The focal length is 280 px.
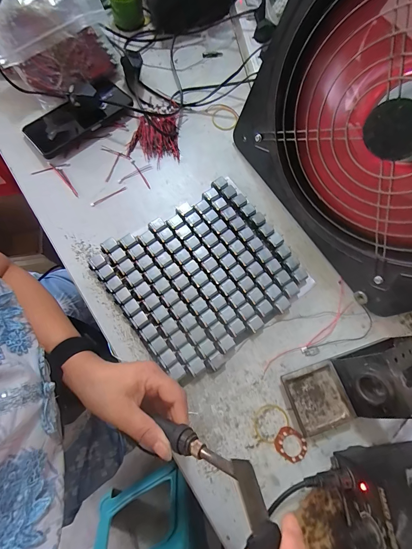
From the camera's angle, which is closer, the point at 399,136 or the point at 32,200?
the point at 399,136

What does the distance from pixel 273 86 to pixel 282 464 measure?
1.525 feet

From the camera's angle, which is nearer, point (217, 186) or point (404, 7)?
point (404, 7)

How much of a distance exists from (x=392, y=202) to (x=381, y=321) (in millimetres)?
180

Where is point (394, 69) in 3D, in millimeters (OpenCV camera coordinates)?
(165, -182, 247)

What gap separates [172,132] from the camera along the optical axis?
1.439 ft

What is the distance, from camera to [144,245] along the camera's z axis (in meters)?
0.388

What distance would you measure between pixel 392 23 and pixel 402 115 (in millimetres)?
73

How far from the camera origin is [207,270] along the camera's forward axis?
38.4 centimetres

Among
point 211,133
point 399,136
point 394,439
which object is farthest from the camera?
point 211,133

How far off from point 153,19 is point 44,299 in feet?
1.756

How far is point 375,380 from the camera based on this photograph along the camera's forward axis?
0.351 meters

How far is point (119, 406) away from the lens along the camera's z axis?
26.8 centimetres

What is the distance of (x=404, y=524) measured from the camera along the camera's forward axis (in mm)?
275

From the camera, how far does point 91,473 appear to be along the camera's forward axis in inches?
18.21

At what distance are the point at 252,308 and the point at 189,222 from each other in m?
0.147

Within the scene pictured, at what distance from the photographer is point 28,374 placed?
0.240 m

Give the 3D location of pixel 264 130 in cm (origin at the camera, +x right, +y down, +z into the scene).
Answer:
(8.2, -20.4, 39.2)

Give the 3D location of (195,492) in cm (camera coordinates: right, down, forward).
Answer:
(-1.4, 24.9, 34.2)

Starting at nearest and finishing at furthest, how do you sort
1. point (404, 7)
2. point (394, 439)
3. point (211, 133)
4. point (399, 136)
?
point (404, 7) → point (399, 136) → point (394, 439) → point (211, 133)

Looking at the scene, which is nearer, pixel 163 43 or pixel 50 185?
pixel 50 185

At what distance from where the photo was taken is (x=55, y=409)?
0.882ft
